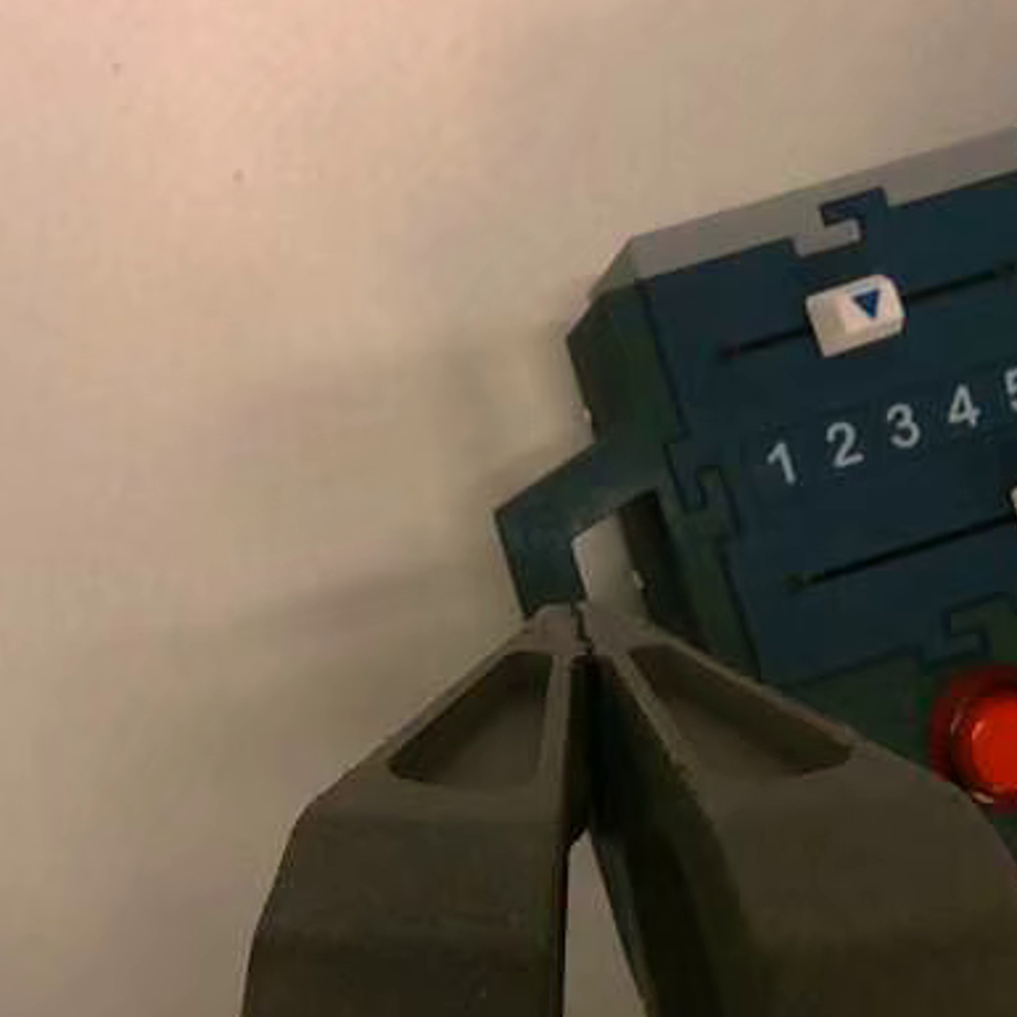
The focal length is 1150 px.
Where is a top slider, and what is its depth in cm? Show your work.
Position in the image: (854, 313)
Endpoints: (813, 328), (901, 299)
Size in pixels = √((901 - 813)² + (328 - 299)²) = 93 px
Actual size ≈ 2.0 cm
Distance from the camera = focal length × actual size / size in pixels = 1150 × 2.0 / 93 = 24.7 cm
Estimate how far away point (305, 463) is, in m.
0.346
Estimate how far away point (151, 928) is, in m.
0.338
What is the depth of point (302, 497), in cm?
34.6
